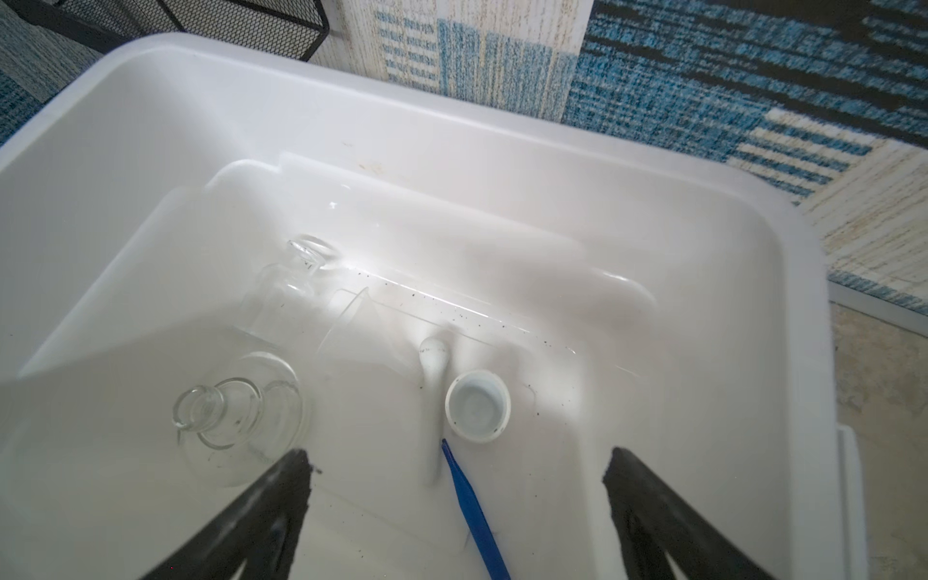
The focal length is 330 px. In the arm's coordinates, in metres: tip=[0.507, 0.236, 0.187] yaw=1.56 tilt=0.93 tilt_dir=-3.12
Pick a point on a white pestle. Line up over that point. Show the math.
White pestle: pixel (433, 349)
Spot straight below the gripper: (465, 464)
Offset right in the image: about -0.024 m
Offset up in the image: about 0.078 m
Image right, in the arm's axes = (cos(yaw), sin(yaw)) = (cos(1.56), sin(1.56)) = (0.011, 1.000)
Image up, in the arm's axes = (-sin(yaw), cos(yaw)) = (-1.000, 0.011)
Move = offset right * image right + offset up * image up = -0.024 * (0.011, 1.000) + 0.078 * (-1.000, 0.011) = (-0.078, -0.023) m
New position = tip + move = (0.507, 0.236) + (-0.078, -0.023) = (0.429, 0.213) m
Distance to move = sqrt((-0.078)^2 + (-0.023)^2) = 0.081 m
Already lined up (within 0.02 m)? 0.081 >= 0.02, so no
